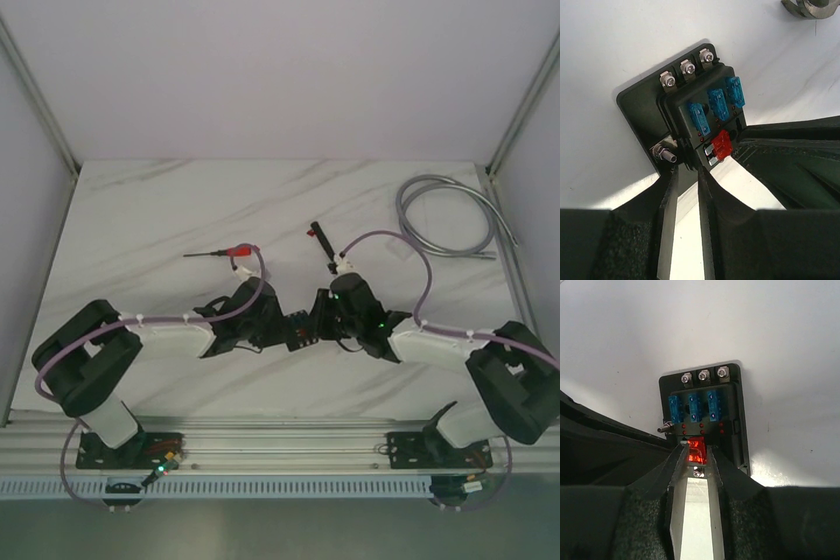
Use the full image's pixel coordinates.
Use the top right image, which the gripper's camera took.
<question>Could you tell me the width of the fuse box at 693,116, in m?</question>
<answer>Approximately 0.067m.</answer>
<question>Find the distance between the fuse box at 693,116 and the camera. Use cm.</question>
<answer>Approximately 12.4cm.</answer>
